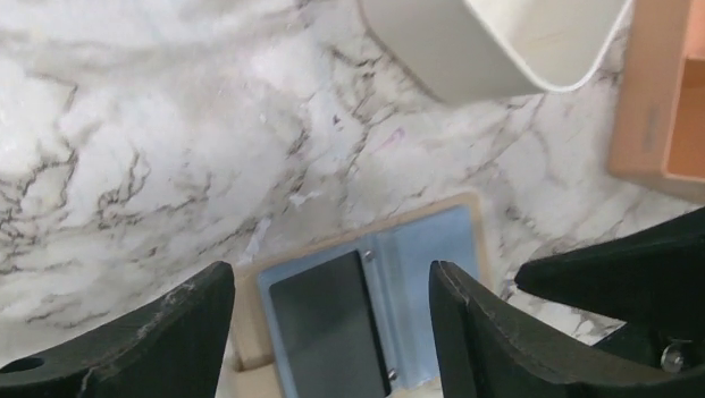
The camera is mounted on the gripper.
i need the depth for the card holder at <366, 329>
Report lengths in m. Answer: 0.258 m
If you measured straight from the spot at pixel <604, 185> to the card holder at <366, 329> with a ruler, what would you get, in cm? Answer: 21.9 cm
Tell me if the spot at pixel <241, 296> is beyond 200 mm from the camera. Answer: yes
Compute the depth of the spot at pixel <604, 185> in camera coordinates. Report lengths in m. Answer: 0.358 m
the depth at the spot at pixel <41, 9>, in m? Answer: 0.195 m
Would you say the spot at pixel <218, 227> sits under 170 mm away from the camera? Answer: no
